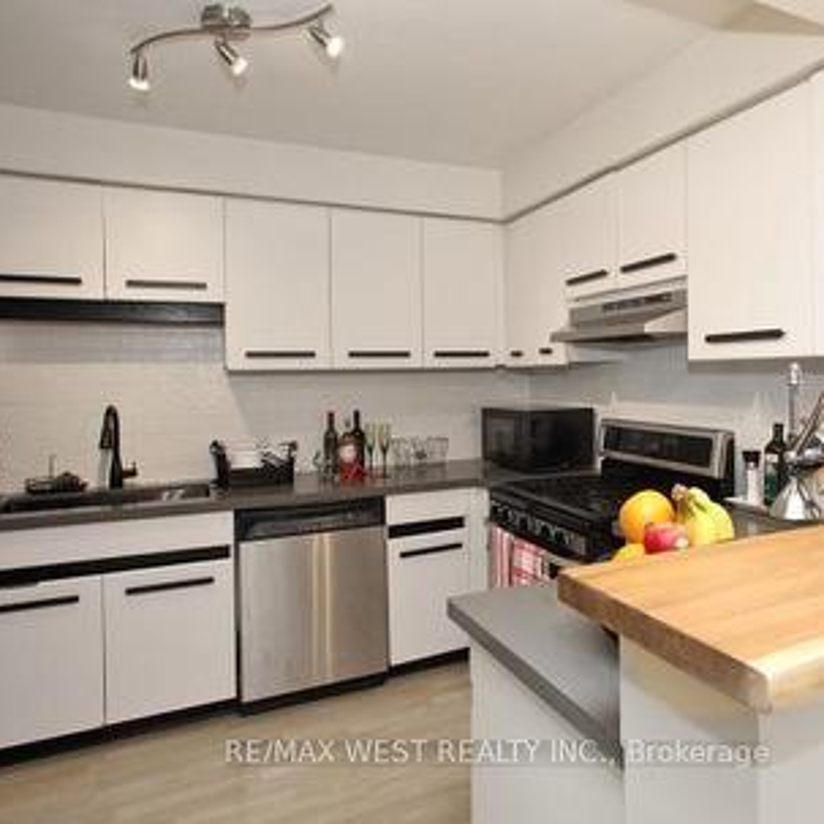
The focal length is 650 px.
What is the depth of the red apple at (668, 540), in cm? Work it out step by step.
Edge pixels: (643, 543), (688, 537)
Real size ≈ 7.4 cm
Size in pixels = √((688 − 643)² + (543 − 537)²) = 45 px
Depth = focal length × real size ÷ size in pixels = 650 × 7.4 ÷ 45 = 106.9 cm
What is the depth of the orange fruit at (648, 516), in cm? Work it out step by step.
Edge pixels: (620, 534), (669, 498)
Real size ≈ 11.8 cm
Size in pixels = √((669 − 620)² + (534 − 498)²) = 61 px
Depth = focal length × real size ÷ size in pixels = 650 × 11.8 ÷ 61 = 125.7 cm
